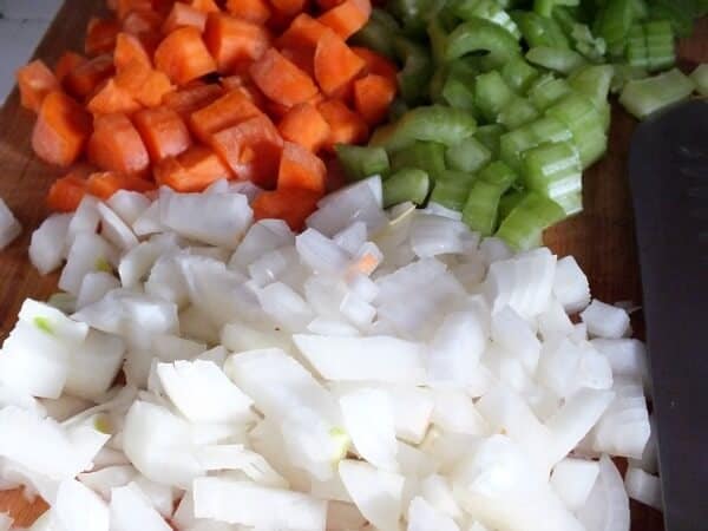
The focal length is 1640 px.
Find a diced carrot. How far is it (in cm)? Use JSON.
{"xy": [60, 130], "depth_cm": 39.7}
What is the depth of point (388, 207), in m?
0.38
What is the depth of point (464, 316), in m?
0.33
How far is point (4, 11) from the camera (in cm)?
46.9
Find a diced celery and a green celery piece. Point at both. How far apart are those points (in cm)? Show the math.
Diced celery: pixel (655, 92), depth ≈ 39.9 cm
Green celery piece: pixel (426, 128), depth ≈ 38.1 cm
Offset in the image plane ≈ 5.7 cm
Depth offset = 39.9 − 38.1 = 1.8 cm
Straight-line distance = √(offset in the image plane² + depth offset²) = √(5.7² + 1.8²) = 6.0 cm
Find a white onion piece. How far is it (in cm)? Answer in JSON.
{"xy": [364, 358], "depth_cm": 32.8}
